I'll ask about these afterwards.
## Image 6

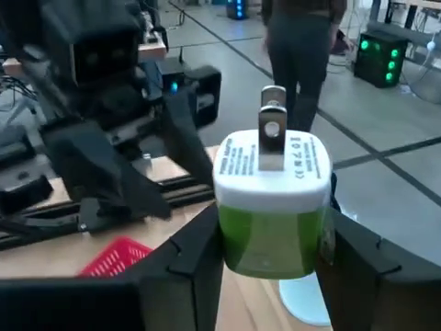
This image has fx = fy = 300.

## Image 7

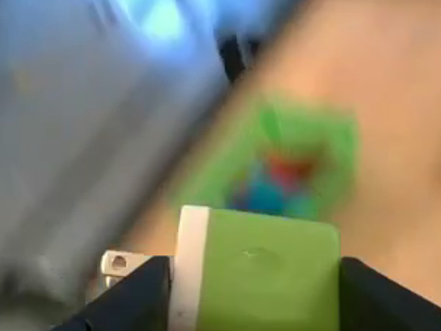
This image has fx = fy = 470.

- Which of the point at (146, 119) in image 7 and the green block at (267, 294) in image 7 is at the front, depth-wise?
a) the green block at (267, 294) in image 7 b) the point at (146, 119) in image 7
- a)
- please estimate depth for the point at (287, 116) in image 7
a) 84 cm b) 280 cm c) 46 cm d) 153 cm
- c)
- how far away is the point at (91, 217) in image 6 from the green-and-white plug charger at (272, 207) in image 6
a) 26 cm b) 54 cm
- b)
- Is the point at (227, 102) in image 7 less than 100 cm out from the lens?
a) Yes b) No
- a)
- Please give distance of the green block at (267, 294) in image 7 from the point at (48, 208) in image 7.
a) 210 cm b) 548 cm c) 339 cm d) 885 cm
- a)
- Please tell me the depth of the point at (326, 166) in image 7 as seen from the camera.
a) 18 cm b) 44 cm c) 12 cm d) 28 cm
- b)
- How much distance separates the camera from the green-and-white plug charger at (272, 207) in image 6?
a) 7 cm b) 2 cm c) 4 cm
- a)
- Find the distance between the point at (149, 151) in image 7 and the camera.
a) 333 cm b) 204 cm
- b)
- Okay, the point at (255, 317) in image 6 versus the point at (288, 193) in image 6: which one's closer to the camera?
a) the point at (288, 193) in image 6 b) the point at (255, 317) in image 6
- a)
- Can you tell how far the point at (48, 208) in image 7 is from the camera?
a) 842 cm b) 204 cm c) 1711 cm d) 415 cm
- b)
